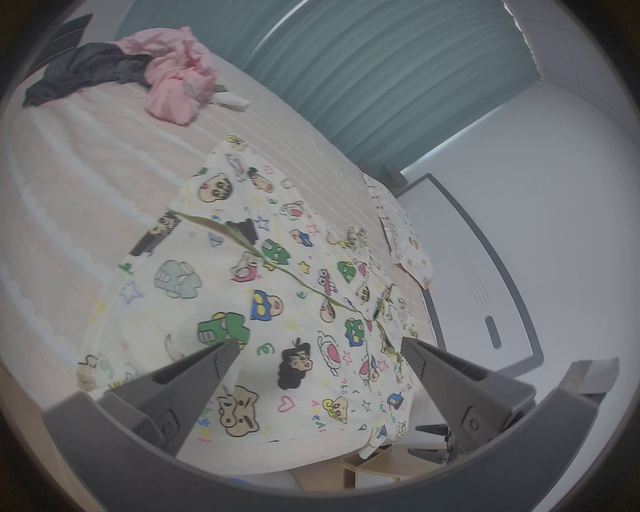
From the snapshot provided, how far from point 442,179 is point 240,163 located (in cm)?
149.1

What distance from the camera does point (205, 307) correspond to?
5.65 inches

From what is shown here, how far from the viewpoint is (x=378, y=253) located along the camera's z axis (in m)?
0.585

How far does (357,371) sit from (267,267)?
222mm

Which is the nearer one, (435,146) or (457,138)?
(457,138)

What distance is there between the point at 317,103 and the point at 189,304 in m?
1.569

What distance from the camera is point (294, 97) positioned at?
104.0cm

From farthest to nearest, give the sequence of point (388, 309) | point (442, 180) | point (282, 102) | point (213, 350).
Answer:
1. point (442, 180)
2. point (282, 102)
3. point (388, 309)
4. point (213, 350)

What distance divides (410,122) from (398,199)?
0.736 metres

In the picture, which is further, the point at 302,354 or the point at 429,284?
the point at 429,284

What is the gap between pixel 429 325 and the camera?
27.16 inches

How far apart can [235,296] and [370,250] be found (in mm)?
455

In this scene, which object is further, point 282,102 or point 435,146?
point 435,146

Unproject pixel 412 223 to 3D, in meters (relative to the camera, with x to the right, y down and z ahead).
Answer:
(0.677, -0.236, 1.153)

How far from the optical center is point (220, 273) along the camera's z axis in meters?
0.172

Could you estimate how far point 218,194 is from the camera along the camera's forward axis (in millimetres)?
210

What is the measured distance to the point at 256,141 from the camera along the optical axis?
0.375m

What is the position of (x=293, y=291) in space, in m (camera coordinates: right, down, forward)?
(-0.036, 0.049, 0.239)

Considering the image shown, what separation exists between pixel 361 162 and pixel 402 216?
2.864 ft

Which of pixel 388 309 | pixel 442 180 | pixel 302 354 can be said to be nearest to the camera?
pixel 302 354

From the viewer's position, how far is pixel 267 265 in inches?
8.99

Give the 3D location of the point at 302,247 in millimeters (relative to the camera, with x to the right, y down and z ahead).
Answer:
(-29, -15, 302)

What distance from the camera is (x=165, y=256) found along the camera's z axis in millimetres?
133
